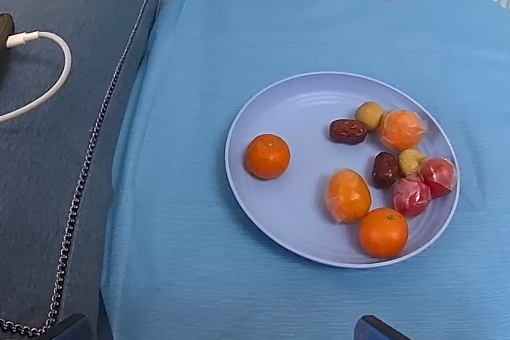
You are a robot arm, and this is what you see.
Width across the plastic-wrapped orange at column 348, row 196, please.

3.6 centimetres

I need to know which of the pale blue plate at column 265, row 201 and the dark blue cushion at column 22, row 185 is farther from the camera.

the pale blue plate

